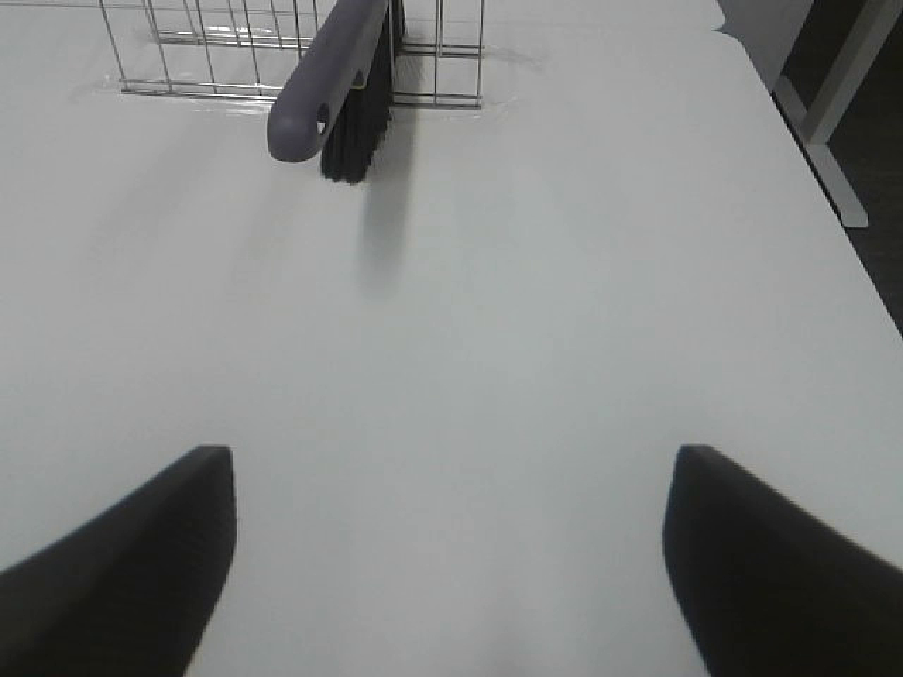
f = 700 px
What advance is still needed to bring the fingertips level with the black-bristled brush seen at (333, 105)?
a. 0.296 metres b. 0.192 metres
a.
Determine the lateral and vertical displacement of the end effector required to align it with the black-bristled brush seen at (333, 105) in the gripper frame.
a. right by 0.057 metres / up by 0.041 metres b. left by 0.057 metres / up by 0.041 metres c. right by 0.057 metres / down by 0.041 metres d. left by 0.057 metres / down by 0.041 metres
b.
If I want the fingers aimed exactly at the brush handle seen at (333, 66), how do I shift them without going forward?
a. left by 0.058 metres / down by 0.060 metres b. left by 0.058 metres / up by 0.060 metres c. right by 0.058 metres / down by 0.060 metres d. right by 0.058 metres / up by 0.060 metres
b.
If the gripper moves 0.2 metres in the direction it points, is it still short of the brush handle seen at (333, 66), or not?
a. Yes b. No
a.
